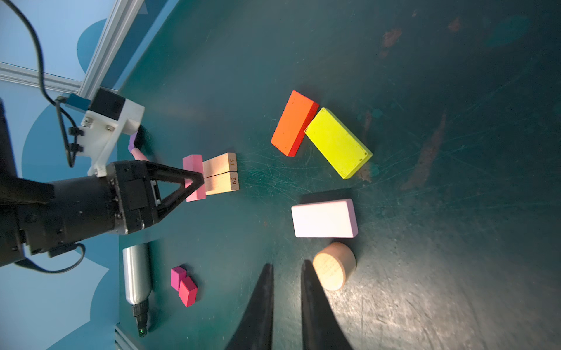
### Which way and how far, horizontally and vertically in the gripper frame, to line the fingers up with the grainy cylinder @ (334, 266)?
right by 4.4 cm, down by 5.7 cm

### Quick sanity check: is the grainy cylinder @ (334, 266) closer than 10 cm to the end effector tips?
yes

